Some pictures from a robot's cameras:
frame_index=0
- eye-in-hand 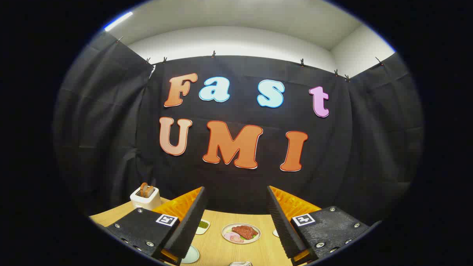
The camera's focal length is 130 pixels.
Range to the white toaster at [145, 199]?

Roughly 41.6 centimeters

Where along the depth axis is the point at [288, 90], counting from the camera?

Roughly 82.1 centimeters

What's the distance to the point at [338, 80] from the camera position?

Roughly 79.2 centimeters

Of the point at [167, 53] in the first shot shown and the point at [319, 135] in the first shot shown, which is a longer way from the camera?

The point at [167, 53] in the first shot shown

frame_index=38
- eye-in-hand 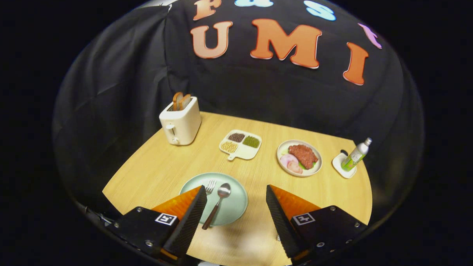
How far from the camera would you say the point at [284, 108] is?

Roughly 70.2 centimeters

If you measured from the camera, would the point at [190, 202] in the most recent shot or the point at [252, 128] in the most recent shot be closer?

The point at [190, 202] in the most recent shot

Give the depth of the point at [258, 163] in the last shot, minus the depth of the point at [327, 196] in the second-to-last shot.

-25.2 centimeters

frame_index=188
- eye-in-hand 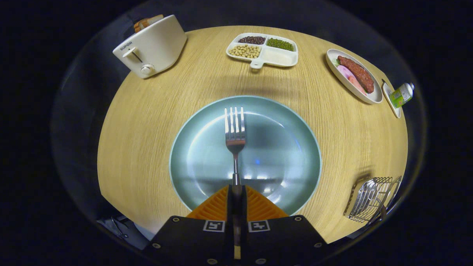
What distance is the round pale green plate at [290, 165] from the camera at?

Roughly 16.5 centimeters

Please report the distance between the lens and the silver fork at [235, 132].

Roughly 17.9 centimeters

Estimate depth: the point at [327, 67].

Roughly 21.6 centimeters

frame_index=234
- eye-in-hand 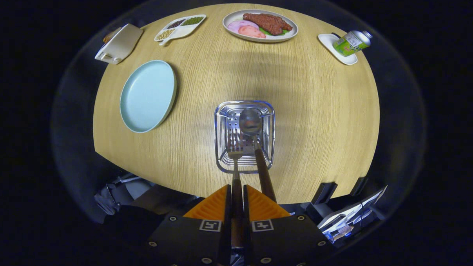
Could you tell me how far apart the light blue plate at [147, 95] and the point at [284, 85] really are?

Roughly 33.1 centimeters

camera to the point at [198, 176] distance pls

Roughly 28.4 centimeters

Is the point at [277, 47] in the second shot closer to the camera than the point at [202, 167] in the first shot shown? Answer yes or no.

Yes

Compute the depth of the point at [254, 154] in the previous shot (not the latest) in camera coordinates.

Roughly 17.6 centimeters

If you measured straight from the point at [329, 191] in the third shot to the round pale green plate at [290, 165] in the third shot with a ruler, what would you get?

Roughly 10.0 centimeters

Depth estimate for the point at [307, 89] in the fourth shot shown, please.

Roughly 23.5 centimeters

